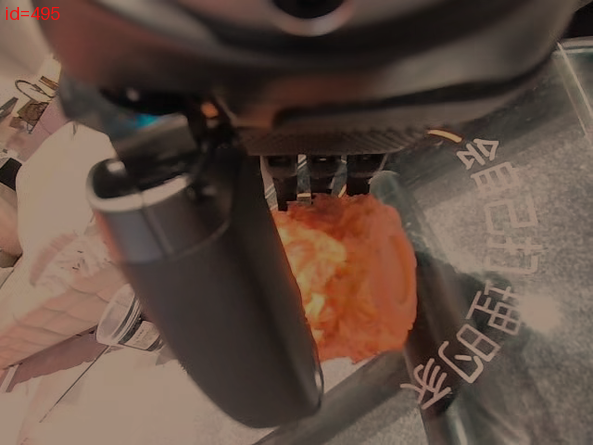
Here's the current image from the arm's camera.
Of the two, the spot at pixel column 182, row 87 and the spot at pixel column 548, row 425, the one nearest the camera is the spot at pixel column 182, row 87.
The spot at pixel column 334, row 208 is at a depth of 13 centimetres.
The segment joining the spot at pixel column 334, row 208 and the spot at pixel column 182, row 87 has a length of 9 centimetres.
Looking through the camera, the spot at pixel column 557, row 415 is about 11 centimetres away.
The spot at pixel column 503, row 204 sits 16 centimetres from the camera.
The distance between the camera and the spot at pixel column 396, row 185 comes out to 21 centimetres.
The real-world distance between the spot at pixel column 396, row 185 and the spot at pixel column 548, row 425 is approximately 15 centimetres.
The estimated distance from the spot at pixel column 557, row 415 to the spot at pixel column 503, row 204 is 10 centimetres.
